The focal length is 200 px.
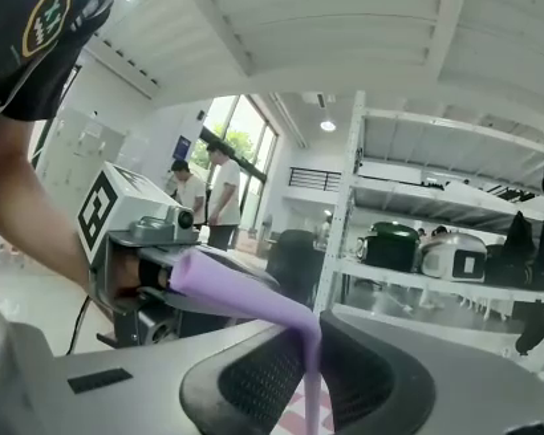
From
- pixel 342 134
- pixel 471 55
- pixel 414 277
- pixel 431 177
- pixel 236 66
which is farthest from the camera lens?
pixel 342 134

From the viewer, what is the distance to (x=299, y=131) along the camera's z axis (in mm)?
5996

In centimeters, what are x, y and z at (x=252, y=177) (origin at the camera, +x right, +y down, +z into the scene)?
(-57.3, -116.0, 580.7)

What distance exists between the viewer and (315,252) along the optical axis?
4.569 ft

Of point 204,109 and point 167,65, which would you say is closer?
point 167,65

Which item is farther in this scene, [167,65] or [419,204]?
[167,65]

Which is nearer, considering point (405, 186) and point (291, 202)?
point (405, 186)

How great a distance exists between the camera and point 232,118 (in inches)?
181.48

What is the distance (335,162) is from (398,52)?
4769mm

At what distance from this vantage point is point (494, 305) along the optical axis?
75.88 inches

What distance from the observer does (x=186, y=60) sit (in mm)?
2052

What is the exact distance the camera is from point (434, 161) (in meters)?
1.10

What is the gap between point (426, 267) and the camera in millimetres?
835

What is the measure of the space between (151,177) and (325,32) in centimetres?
306.1

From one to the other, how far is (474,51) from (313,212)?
5641 mm

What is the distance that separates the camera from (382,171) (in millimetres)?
4832

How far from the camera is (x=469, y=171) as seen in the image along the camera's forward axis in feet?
3.37

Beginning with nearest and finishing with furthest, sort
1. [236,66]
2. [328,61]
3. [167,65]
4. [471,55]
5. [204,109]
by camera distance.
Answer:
[471,55]
[328,61]
[236,66]
[167,65]
[204,109]

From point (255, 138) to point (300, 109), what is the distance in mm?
1600

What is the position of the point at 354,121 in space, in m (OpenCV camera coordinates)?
(0.425, -0.524, 0.940)

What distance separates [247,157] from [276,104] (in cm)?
166.4

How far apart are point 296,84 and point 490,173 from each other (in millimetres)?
1897

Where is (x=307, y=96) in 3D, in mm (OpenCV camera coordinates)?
(800, -3214, 4728)
